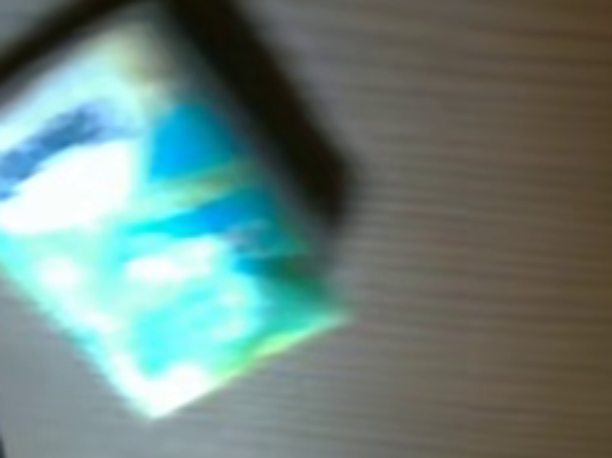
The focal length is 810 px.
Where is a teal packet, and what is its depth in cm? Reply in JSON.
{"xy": [107, 189], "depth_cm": 14.3}
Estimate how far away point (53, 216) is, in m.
0.14
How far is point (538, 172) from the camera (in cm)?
17.8
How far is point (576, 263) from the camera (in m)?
0.19
